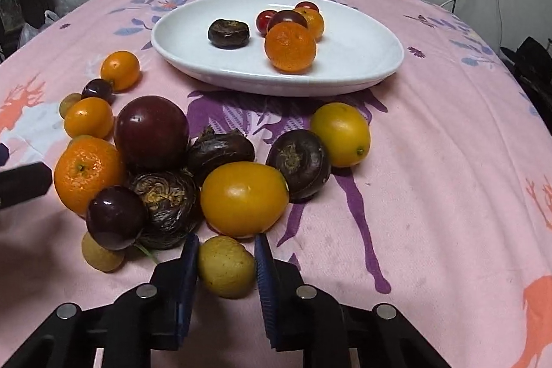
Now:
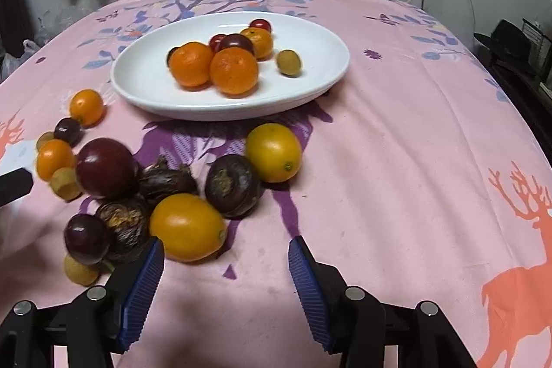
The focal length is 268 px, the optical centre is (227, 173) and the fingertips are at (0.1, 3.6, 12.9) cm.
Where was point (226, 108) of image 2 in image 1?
[286, 82]
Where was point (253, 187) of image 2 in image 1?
[325, 166]
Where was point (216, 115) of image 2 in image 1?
[274, 88]
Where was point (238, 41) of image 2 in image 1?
[292, 17]
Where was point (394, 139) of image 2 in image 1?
[448, 137]
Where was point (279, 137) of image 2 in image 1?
[351, 117]
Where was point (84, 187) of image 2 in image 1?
[124, 151]
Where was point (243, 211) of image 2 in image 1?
[309, 193]
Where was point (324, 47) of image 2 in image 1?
[376, 37]
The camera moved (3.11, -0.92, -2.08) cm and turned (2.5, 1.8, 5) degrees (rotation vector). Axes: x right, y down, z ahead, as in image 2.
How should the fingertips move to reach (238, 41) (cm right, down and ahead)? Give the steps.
Match in image 1: (292, 17)
Lens distortion: too large to triangulate
Depth ≈ 24.1 cm
Right of the camera ≈ 1.1 cm
Down from the camera ≈ -13.1 cm
Offset = (right, down, depth) − fingertips = (1.1, -13.1, 24.1) − (0.1, 3.6, 12.9) = (1.0, -16.7, 11.2) cm
Between the fingers? no
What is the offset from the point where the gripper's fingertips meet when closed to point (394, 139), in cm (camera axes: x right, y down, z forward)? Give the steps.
Match in image 1: (448, 137)
Lens distortion: too large to triangulate
Depth ≈ 18.4 cm
Right of the camera ≈ 13.4 cm
Down from the camera ≈ -2.8 cm
Offset = (right, down, depth) − fingertips = (13.4, -2.8, 18.4) − (0.1, 3.6, 12.9) = (13.3, -6.4, 5.5) cm
Between the fingers? no
